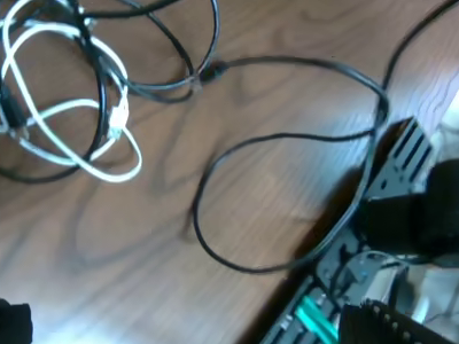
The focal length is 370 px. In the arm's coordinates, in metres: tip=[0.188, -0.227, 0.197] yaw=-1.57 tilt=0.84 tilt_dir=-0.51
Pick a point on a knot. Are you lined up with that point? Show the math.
Knot: pixel (29, 117)
Spot straight below the gripper: (49, 296)
Gap right in the picture ≈ -0.029 m
Gap up in the picture ≈ 0.133 m
Picture right, in the arm's axes = (cos(yaw), sin(yaw)) = (cos(-1.57), sin(-1.57)) = (0.001, -1.000)
Picture up, in the arm's axes = (-sin(yaw), cos(yaw)) = (1.000, 0.001)
Move = gap right · picture right + gap up · picture up = -0.029 · (0.001, -1.000) + 0.133 · (1.000, 0.001) = (0.133, 0.029) m
Target = tip + move = (0.188, -0.227) + (0.133, 0.029) = (0.321, -0.198) m
Distance to move = √(0.133² + 0.029²) = 0.136 m
Lined up (within 0.02 m)? 0.136 ≥ 0.02, so no
